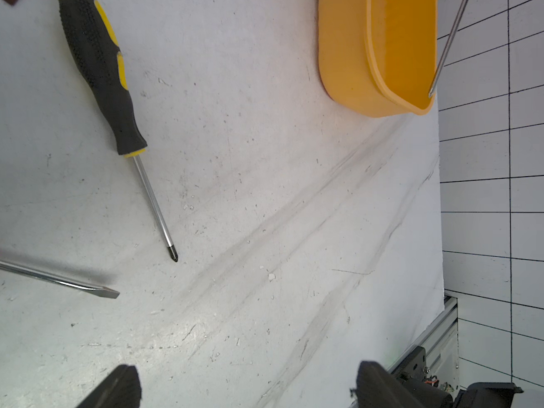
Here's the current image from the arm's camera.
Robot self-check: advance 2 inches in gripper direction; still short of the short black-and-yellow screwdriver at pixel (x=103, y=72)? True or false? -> True
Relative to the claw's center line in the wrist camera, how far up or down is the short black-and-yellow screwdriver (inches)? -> up: 3.3
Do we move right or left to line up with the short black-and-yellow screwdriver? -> left
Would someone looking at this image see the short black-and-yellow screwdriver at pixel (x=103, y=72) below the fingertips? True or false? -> False
